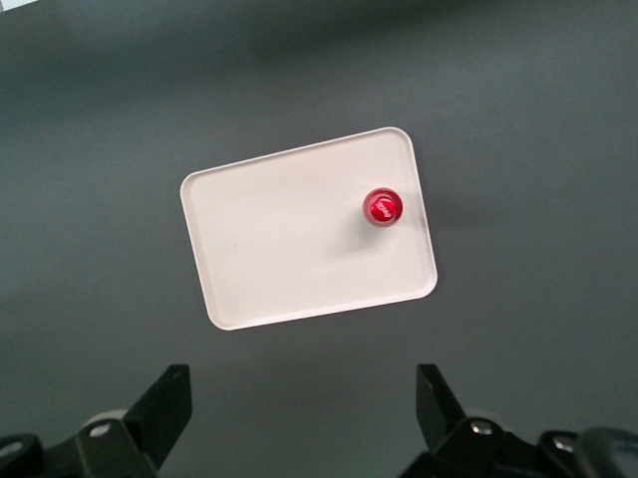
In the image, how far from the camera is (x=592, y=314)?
0.572 m

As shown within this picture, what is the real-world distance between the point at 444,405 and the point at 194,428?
2.236 feet

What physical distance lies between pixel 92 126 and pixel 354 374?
603mm

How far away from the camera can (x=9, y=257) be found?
683mm

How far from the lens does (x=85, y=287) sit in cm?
67.1

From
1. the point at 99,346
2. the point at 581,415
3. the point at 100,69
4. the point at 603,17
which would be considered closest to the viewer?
the point at 603,17

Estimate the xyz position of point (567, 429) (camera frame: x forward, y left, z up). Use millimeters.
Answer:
(591, -379, -296)

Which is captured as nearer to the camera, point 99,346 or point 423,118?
point 423,118

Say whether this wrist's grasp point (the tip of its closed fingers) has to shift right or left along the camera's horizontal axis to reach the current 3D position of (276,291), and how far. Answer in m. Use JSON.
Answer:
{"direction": "left", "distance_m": 0.067}

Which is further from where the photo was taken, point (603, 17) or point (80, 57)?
point (80, 57)

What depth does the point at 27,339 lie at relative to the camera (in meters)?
0.694

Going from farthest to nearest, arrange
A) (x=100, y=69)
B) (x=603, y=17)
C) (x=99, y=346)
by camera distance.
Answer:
(x=99, y=346), (x=100, y=69), (x=603, y=17)

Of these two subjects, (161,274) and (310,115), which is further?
(161,274)

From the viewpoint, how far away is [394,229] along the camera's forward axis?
1.951ft

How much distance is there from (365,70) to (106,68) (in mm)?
428

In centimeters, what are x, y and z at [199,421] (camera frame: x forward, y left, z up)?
(66.6, 21.6, -31.9)

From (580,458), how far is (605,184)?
60.4 centimetres

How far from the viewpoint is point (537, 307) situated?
0.581 metres

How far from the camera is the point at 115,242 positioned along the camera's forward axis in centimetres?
65.6

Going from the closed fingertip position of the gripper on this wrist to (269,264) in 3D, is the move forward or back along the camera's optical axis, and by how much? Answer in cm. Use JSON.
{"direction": "forward", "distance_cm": 47.1}

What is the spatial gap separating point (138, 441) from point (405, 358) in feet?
1.820

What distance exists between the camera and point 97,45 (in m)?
0.629

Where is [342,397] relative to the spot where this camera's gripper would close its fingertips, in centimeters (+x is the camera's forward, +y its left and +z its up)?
(47.6, -4.0, -20.8)

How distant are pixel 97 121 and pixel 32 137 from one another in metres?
0.126

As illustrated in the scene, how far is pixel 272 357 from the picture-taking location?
640 mm

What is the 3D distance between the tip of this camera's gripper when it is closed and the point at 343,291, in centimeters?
46.2

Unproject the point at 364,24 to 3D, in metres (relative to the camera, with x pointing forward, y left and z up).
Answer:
(0.576, -0.061, 0.325)
